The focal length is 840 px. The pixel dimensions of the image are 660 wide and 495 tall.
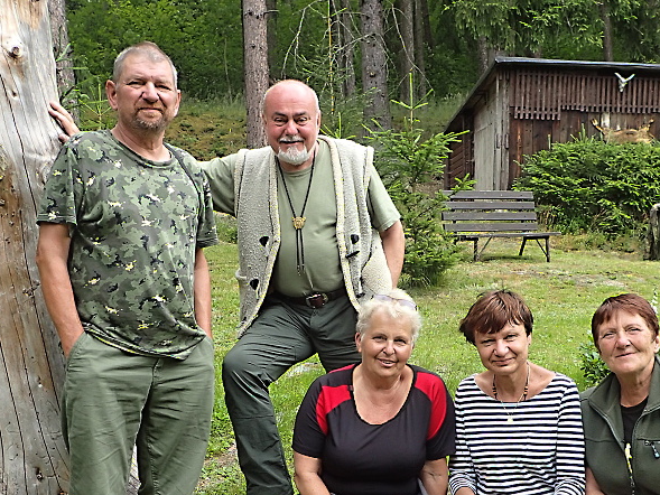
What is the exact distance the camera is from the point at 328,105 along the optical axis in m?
14.2

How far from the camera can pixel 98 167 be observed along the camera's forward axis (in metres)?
2.82

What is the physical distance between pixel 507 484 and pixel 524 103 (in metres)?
16.3

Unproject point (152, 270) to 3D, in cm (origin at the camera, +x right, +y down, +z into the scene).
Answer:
(-61, 8, 286)

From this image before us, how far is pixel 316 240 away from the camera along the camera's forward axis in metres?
3.66

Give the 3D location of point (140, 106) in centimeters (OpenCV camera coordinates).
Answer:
(-65, -48, 287)

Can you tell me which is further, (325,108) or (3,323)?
(325,108)

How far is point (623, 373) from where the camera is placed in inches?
116

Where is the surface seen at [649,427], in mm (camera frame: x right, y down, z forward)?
(1115, 628, 2898)

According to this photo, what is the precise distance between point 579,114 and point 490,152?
85.1 inches

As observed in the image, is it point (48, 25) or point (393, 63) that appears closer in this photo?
point (48, 25)

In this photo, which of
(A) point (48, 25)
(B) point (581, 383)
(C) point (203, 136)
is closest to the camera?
(A) point (48, 25)

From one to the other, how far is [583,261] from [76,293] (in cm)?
1128

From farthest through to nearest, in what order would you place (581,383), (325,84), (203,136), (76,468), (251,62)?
(203,136) > (325,84) > (251,62) > (581,383) > (76,468)

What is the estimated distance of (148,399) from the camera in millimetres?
2943

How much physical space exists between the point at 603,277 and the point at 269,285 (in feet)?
28.3

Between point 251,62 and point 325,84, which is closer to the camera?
point 251,62

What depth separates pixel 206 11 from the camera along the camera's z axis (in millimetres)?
33350

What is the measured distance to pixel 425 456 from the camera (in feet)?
10.1

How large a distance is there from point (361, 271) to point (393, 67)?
25481 millimetres

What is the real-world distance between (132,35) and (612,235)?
63.2ft

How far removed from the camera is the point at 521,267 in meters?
12.3

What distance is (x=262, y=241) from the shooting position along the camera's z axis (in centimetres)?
367
